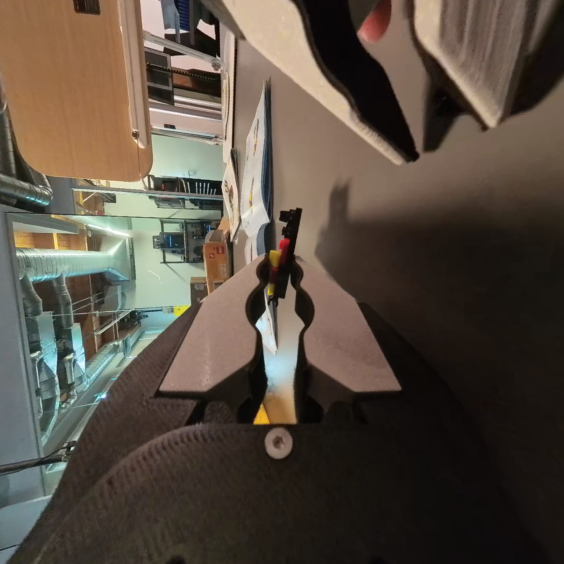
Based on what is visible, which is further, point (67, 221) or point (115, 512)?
point (67, 221)

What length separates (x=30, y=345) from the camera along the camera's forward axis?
282.2cm

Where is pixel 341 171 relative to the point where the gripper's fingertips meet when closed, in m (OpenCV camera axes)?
(0.030, -0.042, -0.030)

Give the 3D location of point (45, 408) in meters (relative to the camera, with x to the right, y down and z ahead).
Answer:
(-3.000, 1.604, 3.008)

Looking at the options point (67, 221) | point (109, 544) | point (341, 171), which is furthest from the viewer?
point (67, 221)

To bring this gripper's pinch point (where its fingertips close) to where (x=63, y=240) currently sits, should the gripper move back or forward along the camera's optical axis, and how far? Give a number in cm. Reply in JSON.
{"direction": "forward", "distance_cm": 383.1}

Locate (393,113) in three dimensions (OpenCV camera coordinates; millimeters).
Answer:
(33, -50, 71)

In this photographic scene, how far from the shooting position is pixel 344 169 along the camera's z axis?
119 millimetres

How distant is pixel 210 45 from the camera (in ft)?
8.336

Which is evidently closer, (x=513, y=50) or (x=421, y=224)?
(x=513, y=50)

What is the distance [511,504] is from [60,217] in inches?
168.16

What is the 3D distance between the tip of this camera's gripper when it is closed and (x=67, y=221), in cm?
421.2

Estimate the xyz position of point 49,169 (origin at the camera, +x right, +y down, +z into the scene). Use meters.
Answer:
(-0.438, -0.212, 0.446)

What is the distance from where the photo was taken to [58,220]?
2.928 meters

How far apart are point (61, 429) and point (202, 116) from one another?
5.507m

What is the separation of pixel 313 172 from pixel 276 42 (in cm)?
8.5

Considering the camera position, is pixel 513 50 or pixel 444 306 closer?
pixel 513 50

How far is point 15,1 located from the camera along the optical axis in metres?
0.374

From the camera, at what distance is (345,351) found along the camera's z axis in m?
0.075

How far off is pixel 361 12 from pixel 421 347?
0.354 ft

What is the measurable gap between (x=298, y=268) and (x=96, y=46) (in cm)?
56.7

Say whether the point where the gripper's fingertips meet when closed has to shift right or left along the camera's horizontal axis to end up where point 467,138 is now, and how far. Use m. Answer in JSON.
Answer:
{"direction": "right", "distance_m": 0.051}

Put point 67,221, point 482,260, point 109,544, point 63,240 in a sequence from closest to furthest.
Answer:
point 109,544 → point 482,260 → point 67,221 → point 63,240

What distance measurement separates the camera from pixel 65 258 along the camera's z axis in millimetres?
3759

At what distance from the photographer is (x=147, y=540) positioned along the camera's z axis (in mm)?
38

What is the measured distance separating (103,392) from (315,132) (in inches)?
251.90

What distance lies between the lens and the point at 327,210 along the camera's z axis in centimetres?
13.6
